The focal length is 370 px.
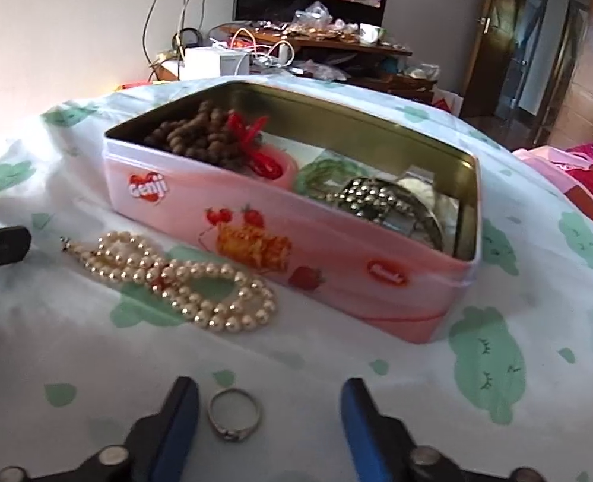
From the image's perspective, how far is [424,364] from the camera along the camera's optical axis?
0.465ft

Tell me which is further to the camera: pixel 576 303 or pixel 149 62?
pixel 149 62

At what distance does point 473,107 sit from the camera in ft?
9.875

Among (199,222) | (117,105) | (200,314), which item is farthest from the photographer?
(117,105)

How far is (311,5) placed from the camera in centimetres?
145.0

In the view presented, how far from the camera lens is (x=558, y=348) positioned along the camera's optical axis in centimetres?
15.6

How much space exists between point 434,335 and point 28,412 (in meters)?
0.171

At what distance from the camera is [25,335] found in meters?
0.115

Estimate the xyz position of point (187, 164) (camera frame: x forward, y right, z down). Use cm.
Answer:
(15.4, -4.7, -3.5)

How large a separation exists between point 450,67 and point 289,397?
3.085 meters

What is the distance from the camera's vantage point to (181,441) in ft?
0.276

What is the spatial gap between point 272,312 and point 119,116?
9.83 inches

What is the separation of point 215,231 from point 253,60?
124.4 cm

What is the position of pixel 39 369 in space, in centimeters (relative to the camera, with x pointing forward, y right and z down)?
(10.5, -9.6, 4.5)

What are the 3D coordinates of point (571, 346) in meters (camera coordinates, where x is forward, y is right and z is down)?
(0.157, 0.159, 0.052)

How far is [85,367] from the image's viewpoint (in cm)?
11.3

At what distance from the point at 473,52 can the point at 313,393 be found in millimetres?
3342

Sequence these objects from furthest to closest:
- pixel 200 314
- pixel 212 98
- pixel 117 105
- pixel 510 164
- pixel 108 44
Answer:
1. pixel 108 44
2. pixel 510 164
3. pixel 117 105
4. pixel 212 98
5. pixel 200 314

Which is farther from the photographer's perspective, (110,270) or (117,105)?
(117,105)

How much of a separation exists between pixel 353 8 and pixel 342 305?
1.905m

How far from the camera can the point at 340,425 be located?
11.5cm

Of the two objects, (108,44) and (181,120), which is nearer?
(181,120)

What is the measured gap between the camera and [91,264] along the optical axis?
0.153 metres
